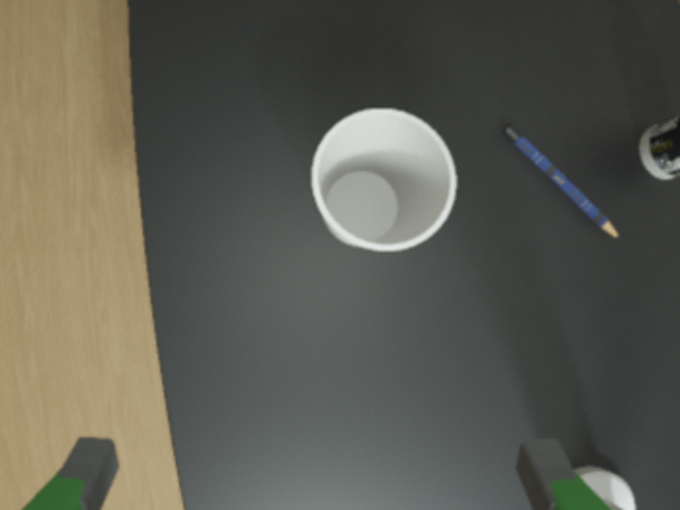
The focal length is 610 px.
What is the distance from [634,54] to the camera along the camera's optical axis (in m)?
0.51

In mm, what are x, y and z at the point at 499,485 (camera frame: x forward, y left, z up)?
(462, -131, -187)

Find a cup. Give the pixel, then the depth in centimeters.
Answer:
[384, 179], 46.9 centimeters

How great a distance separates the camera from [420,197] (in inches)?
16.41

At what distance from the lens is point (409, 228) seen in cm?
41.2

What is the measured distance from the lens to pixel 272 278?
45.8 cm

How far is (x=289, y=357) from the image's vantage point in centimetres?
45.5

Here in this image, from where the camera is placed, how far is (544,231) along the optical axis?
0.48 m

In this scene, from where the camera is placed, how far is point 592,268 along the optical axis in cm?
48.4

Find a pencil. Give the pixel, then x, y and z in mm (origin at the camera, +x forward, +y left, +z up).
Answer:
(559, 179), at (478, -179, 63)

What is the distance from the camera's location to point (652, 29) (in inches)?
20.15
